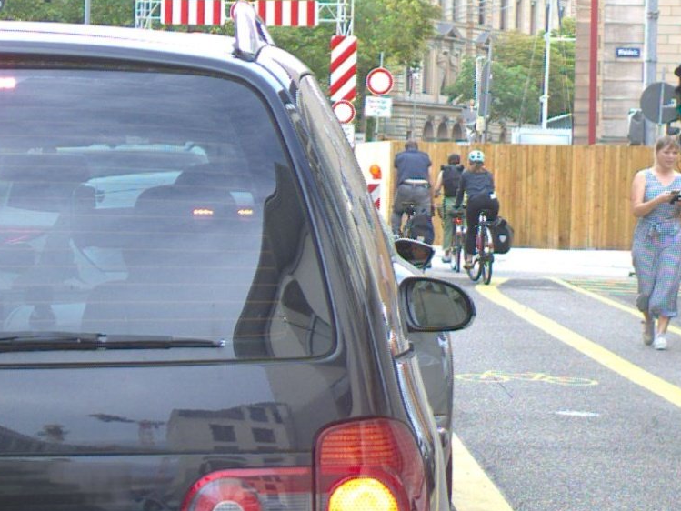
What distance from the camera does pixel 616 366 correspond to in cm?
2342

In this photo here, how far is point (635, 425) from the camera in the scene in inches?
718

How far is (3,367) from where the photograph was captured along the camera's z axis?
7087 millimetres

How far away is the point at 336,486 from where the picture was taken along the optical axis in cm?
478

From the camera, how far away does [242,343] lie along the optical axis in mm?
4765

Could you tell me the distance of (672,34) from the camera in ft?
212

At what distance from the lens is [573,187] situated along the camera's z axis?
5963 cm

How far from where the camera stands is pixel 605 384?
21.3 meters

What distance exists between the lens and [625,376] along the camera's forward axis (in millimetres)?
22307
